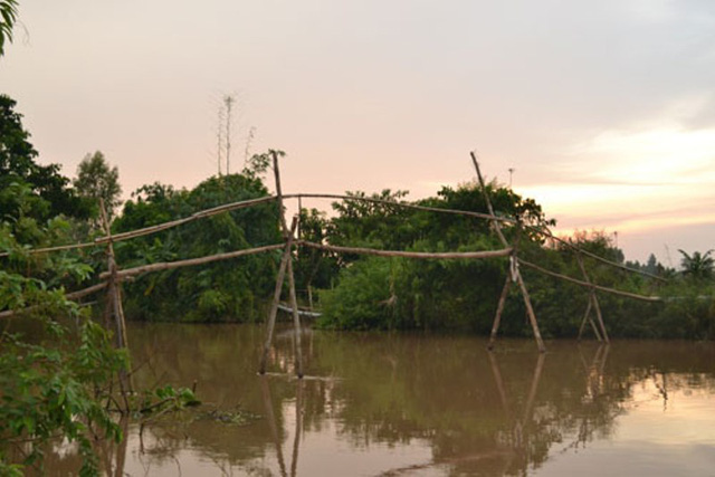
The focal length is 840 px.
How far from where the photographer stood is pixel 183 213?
25734 millimetres

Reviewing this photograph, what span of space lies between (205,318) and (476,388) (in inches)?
587

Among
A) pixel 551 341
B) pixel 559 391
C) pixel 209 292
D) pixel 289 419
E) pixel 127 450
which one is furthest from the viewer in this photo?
pixel 209 292

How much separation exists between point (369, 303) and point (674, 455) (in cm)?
1331

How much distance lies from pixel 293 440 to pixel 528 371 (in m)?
5.78

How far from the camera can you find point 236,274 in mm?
24016

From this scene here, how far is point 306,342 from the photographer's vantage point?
17.9 meters

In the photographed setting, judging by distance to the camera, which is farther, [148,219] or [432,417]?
[148,219]

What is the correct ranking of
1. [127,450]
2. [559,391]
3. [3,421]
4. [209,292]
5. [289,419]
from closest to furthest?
[3,421]
[127,450]
[289,419]
[559,391]
[209,292]

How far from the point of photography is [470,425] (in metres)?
8.31

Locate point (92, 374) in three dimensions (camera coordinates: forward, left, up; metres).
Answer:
(4.56, 1.44, -0.74)

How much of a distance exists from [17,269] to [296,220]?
19.4 ft

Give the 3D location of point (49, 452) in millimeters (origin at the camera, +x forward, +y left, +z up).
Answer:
(7000, 2571, -1792)

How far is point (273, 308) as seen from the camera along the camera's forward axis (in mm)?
10938

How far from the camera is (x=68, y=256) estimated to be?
9117 millimetres

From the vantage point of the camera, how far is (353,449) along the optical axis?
7133 millimetres

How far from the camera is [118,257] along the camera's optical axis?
2588 cm

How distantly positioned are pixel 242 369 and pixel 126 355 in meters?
8.24

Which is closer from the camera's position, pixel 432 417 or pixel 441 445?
pixel 441 445

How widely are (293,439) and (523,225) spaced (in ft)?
24.2

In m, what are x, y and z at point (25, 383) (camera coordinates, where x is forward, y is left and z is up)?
(3.99, 1.58, -0.69)

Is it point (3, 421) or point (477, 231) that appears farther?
point (477, 231)

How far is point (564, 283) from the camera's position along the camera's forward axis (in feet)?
56.1
